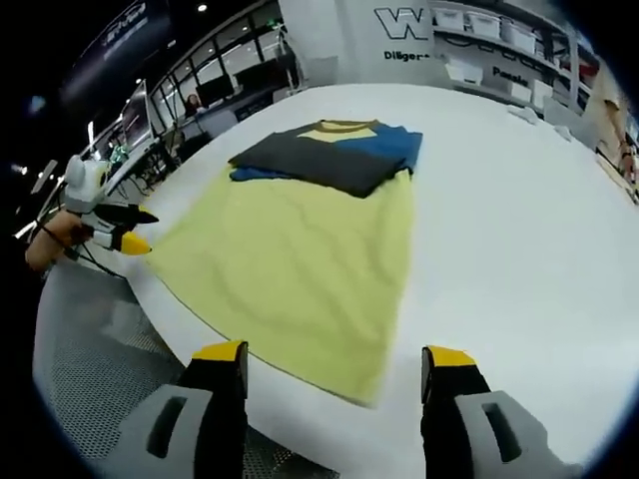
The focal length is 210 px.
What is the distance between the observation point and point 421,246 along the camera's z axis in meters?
0.175

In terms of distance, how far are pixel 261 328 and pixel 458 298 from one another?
0.158m

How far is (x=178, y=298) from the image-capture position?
0.189 metres

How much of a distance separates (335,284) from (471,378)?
0.400 ft

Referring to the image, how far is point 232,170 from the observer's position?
1.144 ft

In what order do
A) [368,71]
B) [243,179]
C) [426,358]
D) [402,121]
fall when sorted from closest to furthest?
[426,358], [243,179], [402,121], [368,71]

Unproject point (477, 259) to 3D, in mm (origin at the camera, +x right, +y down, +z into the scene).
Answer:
(130, 9, 155)

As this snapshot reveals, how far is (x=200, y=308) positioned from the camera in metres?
0.175

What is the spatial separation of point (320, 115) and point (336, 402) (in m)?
0.589

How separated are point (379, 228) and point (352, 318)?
90 mm

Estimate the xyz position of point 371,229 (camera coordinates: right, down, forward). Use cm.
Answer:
(3.8, -2.0, 19.5)

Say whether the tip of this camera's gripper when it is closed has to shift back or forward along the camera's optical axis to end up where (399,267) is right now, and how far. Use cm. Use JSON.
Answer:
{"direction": "forward", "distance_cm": 3.8}

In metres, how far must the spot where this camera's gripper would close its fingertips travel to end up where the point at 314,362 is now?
0.033

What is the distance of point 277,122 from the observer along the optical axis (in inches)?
20.41

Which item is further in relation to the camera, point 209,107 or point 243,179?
point 209,107

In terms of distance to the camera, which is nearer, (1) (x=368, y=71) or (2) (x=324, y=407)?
(2) (x=324, y=407)

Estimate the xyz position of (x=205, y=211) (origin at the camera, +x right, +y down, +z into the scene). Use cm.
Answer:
(-19.6, -6.1, 28.2)

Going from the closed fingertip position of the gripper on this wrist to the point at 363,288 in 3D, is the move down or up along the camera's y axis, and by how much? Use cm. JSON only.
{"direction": "up", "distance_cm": 2.5}

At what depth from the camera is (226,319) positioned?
16.3 centimetres

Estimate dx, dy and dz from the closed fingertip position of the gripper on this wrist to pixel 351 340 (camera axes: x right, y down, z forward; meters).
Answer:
(0.003, 0.008, 0.009)

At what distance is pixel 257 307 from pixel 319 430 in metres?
0.110

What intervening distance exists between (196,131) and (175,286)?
271.9cm

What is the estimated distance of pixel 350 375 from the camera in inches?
4.80

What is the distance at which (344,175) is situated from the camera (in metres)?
0.253

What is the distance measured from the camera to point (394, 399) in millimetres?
107

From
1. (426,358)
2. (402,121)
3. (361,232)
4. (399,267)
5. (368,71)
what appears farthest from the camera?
(368,71)
